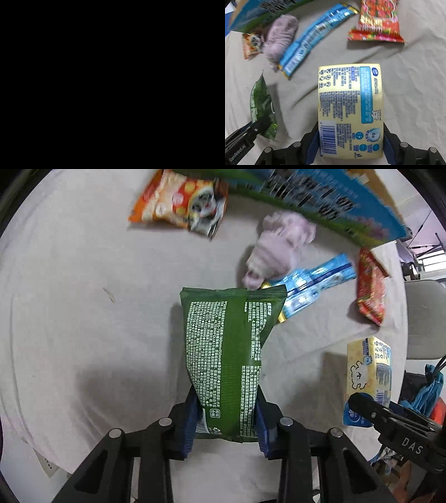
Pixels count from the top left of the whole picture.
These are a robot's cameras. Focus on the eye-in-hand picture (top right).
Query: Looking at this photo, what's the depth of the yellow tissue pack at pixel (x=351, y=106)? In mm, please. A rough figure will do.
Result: 83 mm
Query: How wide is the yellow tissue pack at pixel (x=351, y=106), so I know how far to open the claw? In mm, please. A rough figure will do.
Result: 54 mm
